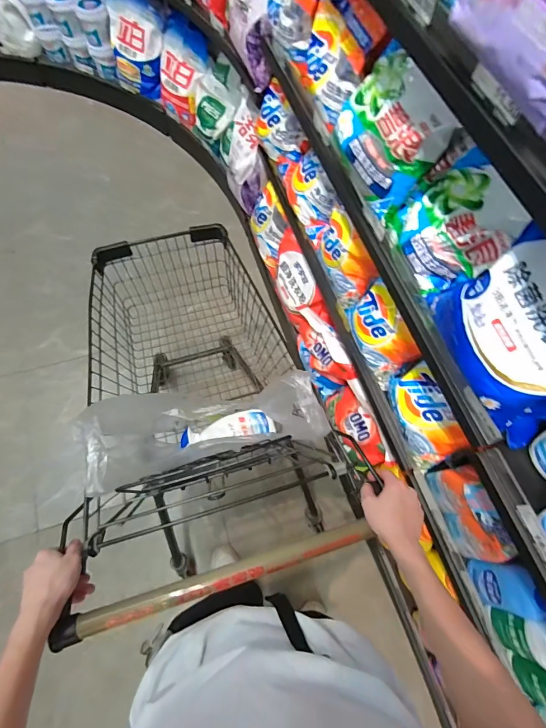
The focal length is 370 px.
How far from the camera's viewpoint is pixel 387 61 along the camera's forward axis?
2.234ft

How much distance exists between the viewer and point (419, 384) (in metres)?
0.862

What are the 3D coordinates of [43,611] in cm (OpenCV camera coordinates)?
(-25.3, 27.4, 41.3)

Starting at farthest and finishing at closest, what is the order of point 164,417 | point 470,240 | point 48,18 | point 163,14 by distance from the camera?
1. point 48,18
2. point 163,14
3. point 164,417
4. point 470,240

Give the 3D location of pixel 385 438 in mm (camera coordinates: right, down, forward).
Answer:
(304, 203, 1016)

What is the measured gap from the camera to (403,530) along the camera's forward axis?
465mm

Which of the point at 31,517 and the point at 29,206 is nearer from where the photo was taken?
the point at 31,517

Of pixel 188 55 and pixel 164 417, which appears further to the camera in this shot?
pixel 188 55

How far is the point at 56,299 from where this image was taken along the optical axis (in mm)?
1744

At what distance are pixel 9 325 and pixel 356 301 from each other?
5.036 feet

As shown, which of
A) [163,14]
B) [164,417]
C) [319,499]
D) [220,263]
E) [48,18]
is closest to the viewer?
[164,417]

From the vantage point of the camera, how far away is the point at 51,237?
5.719 feet

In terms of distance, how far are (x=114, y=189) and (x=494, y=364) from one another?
1.897 m

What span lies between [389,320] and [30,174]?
182.6 cm

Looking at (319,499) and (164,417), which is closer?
(164,417)

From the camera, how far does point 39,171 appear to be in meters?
1.749

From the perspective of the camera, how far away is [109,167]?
1809mm

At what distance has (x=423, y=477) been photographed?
0.897m

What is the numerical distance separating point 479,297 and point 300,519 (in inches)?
40.96

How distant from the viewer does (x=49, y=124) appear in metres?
1.731

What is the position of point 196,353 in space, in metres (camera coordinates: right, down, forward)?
(-0.226, -0.031, 1.109)

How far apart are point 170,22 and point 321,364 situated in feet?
5.490

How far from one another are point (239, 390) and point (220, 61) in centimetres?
148.0
